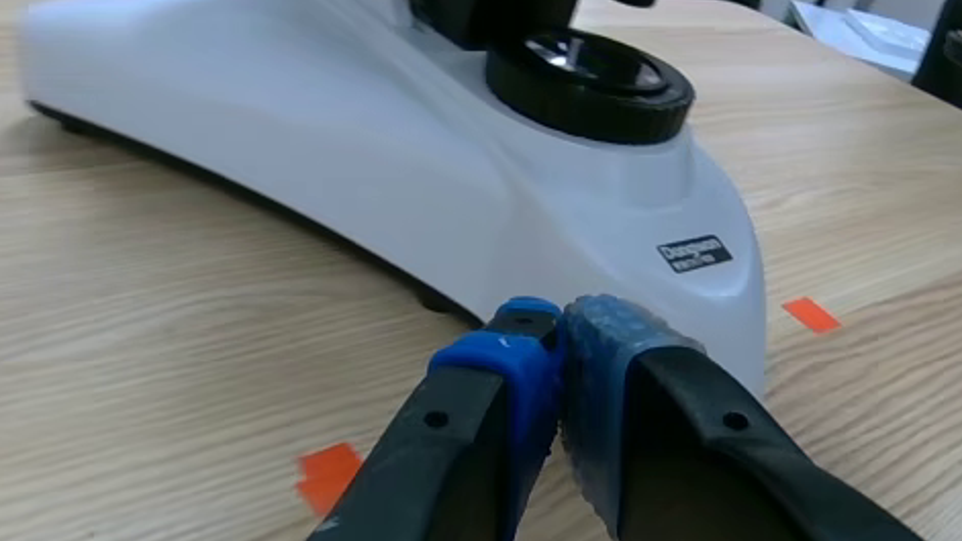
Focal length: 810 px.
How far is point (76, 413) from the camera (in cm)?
20.2
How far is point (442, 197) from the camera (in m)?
0.237
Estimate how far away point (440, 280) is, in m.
0.250
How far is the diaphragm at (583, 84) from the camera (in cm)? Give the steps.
Real span ≈ 6.0 cm
Endpoints: (488, 51), (682, 120)
Apparent span = sqrt((682 - 488)^2 + (120 - 51)^2) = 206 px
Distance from the camera = focal length * real span / apparent span = 810 * 6.0 / 206 = 23.6 cm
